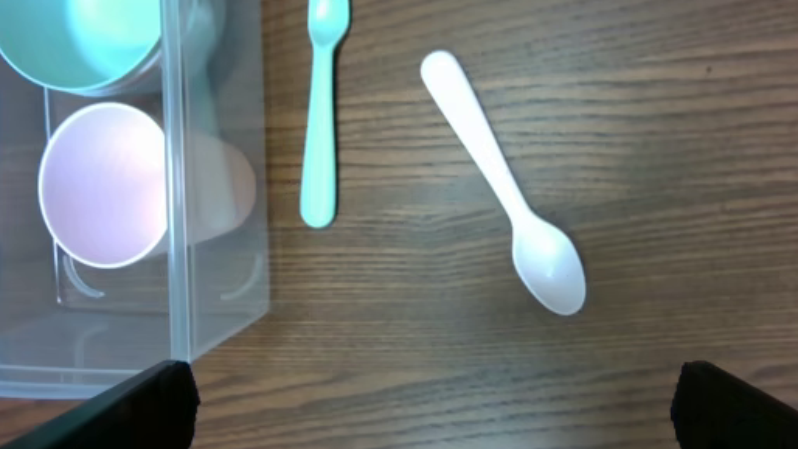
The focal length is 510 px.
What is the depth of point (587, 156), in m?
0.27
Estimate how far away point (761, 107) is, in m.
0.26
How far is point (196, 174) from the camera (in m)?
0.22
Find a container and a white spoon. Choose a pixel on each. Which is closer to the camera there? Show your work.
Container: pixel (84, 323), depth: about 33.1 cm
White spoon: pixel (544, 254), depth: about 26.8 cm
Comparison: 26.8 < 33.1
Closer to the camera: white spoon
